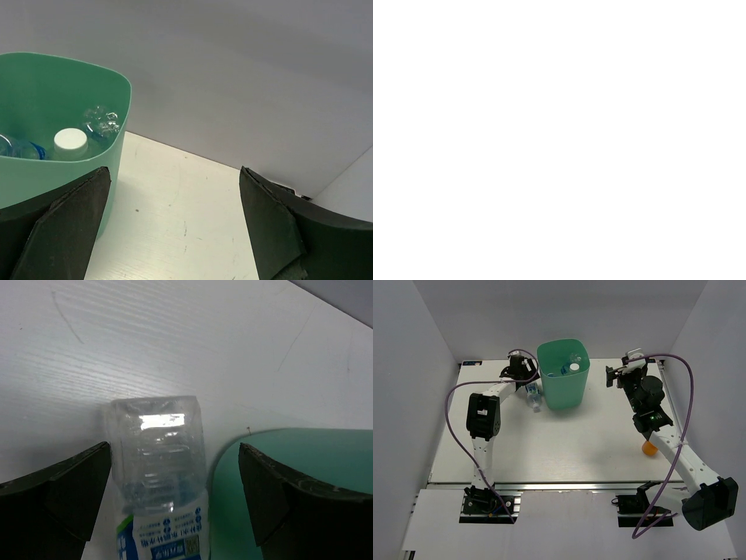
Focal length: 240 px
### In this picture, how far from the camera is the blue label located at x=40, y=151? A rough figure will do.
about 43 cm

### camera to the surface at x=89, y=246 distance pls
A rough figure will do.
about 12 cm

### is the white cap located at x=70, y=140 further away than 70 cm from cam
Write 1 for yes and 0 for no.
0

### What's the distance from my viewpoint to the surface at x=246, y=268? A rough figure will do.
about 48 cm

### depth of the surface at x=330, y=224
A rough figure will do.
about 6 cm

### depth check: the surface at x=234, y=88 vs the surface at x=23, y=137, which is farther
the surface at x=234, y=88

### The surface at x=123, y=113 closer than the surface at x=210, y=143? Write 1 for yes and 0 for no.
1

